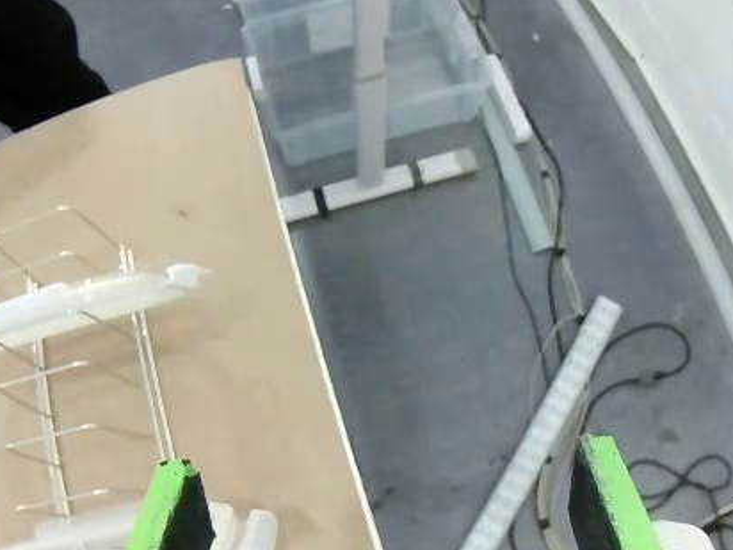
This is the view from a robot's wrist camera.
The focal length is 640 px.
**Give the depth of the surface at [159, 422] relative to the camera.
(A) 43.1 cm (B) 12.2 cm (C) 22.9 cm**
A

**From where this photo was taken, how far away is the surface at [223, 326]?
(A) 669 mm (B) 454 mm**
B

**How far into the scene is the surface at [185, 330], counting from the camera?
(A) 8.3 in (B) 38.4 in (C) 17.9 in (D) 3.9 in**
C

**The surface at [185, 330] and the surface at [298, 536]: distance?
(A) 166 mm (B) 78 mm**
A

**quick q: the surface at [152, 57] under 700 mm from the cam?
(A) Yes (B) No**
B

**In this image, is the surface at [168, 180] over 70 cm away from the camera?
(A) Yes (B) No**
B

